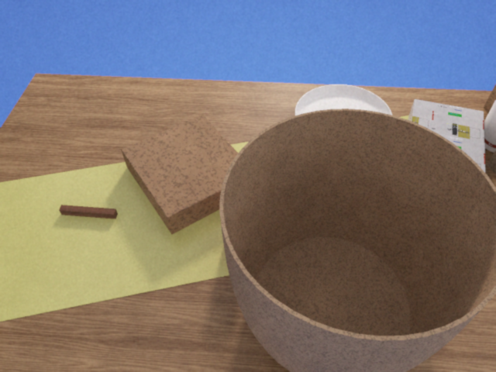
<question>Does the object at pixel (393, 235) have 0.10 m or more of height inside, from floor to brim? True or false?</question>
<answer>True</answer>
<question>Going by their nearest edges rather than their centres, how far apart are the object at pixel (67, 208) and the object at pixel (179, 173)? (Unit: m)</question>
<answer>Approximately 0.04 m</answer>
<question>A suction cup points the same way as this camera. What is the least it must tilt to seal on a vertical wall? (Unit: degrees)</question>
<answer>Approximately 50 deg</answer>
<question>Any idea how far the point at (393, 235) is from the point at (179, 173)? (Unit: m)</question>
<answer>Approximately 0.26 m</answer>
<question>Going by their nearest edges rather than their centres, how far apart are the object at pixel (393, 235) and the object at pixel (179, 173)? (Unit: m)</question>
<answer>Approximately 0.08 m</answer>
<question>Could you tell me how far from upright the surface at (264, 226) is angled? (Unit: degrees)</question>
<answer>Approximately 12 deg</answer>
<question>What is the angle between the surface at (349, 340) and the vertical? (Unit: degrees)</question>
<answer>Approximately 0 deg</answer>
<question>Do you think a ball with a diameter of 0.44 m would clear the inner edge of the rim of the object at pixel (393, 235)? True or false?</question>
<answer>False</answer>
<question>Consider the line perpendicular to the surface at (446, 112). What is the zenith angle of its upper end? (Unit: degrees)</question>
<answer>Approximately 0 deg</answer>
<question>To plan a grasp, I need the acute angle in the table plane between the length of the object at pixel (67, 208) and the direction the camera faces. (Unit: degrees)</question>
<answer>Approximately 83 deg</answer>
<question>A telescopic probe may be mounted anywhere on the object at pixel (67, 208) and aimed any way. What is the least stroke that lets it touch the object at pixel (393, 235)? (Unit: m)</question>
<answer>Approximately 0.19 m</answer>
